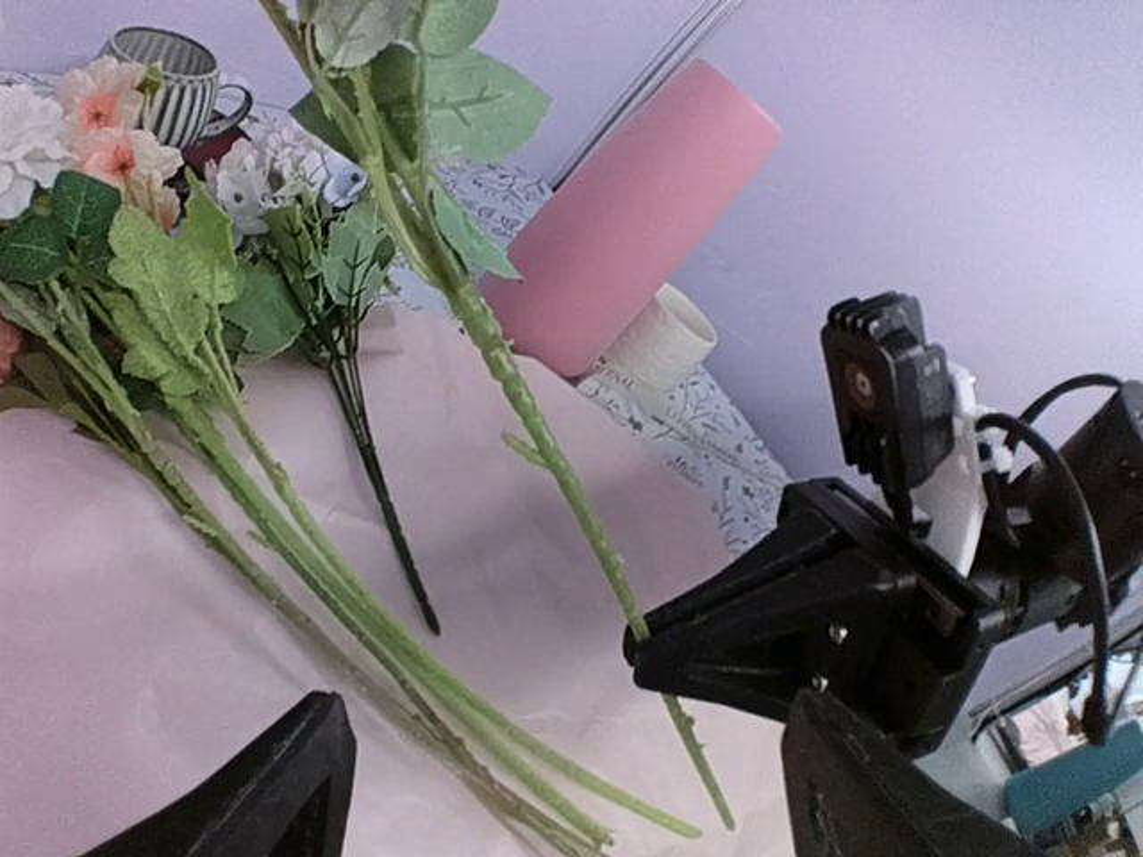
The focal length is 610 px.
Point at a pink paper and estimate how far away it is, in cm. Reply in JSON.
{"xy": [636, 209], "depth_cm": 41.1}
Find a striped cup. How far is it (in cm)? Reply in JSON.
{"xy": [181, 115], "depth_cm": 31.0}
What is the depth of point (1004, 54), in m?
0.543
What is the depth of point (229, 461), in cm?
23.6
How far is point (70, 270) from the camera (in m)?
0.199
